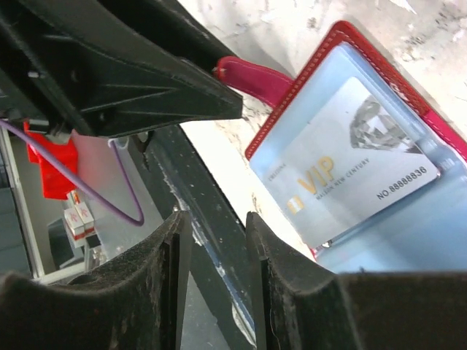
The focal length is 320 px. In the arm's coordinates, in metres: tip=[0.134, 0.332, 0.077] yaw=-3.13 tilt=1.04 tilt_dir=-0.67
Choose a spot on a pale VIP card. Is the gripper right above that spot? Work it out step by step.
Pale VIP card: pixel (352, 164)
Where the gripper would land: (297, 192)
Gap right in the image ≈ 0.032 m
Gap up in the image ≈ 0.024 m
Image right, in the arm's axes = (cos(yaw), sin(yaw)) = (cos(-3.13), sin(-3.13)) = (-1.000, -0.012)
Image up, in the arm's axes = (-sin(yaw), cos(yaw)) = (0.012, -1.000)
Move = gap right * image right + gap up * image up = 0.032 * (-1.000, -0.012) + 0.024 * (0.012, -1.000) = (-0.032, -0.024) m
New position = tip + move = (0.134, 0.332) + (-0.032, -0.024) = (0.102, 0.308) m
Length of the move = sqrt((-0.032)^2 + (-0.024)^2) = 0.040 m
Lined up (within 0.02 m)? 0.040 >= 0.02, so no
